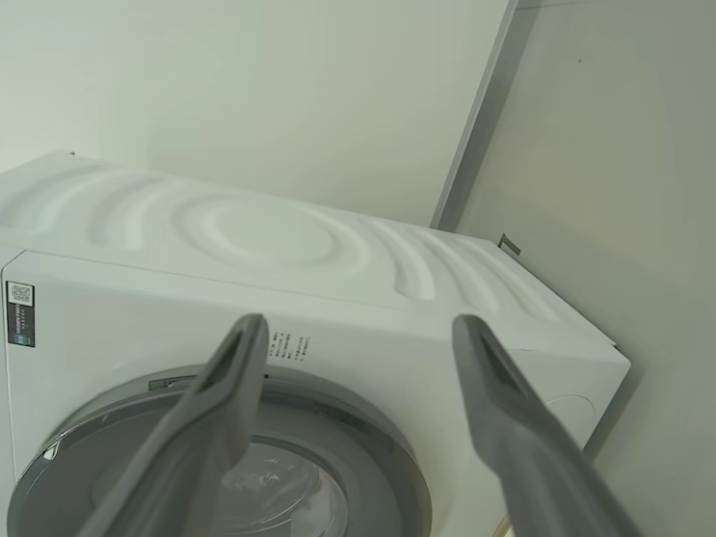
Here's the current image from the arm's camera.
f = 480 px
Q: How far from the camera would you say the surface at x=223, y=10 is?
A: about 710 mm
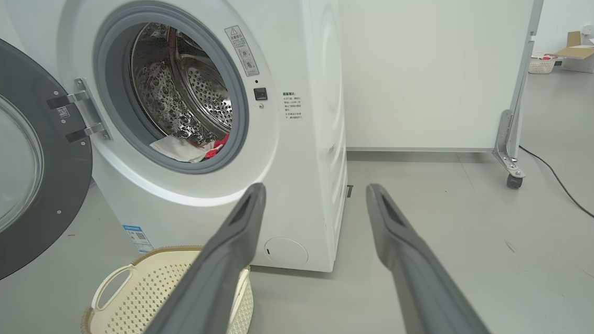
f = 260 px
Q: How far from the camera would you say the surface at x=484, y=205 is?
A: about 709 mm
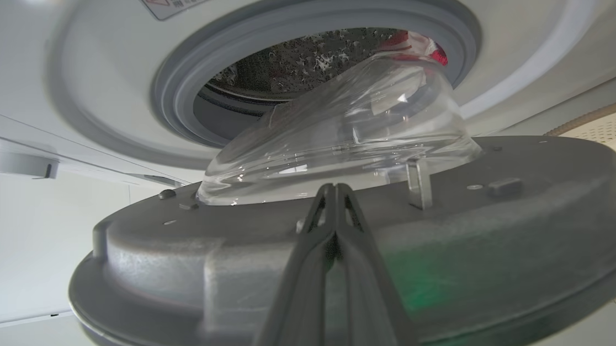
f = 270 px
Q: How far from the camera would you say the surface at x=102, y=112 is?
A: about 220 mm
